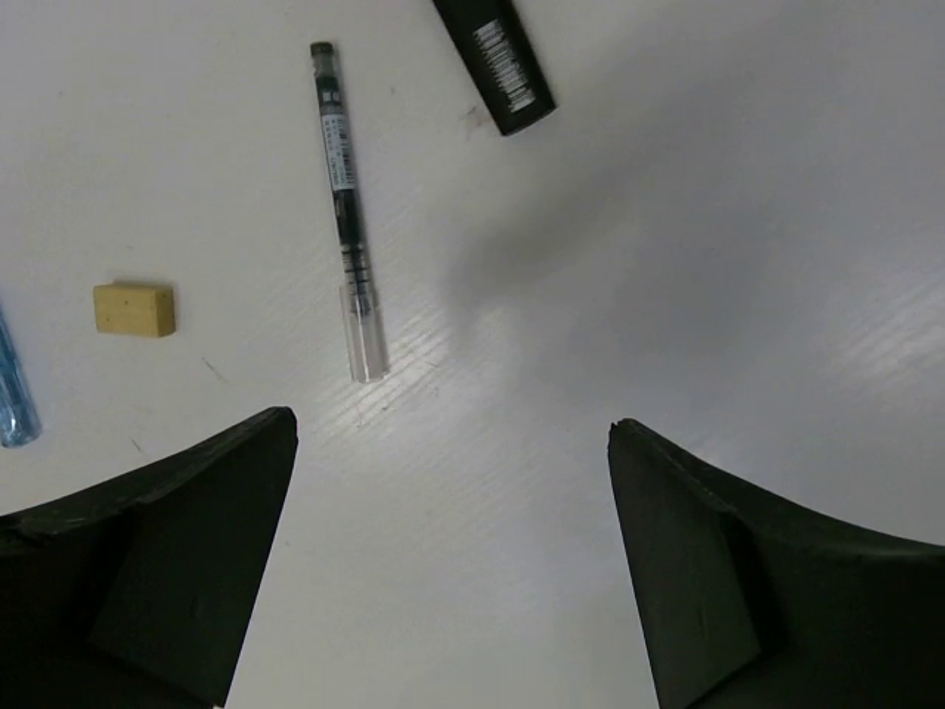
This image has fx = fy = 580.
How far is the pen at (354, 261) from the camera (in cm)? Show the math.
True span ≈ 14.1 cm
Endpoints: (323, 43), (371, 380)
Span in the image = √((371 - 323)² + (380 - 43)²) = 340 px
Depth = focal length · true span / span in the image = 580 · 14.1 / 340 = 24.1 cm
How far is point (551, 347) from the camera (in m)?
0.250
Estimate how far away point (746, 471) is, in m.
0.250
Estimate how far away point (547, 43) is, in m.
0.223
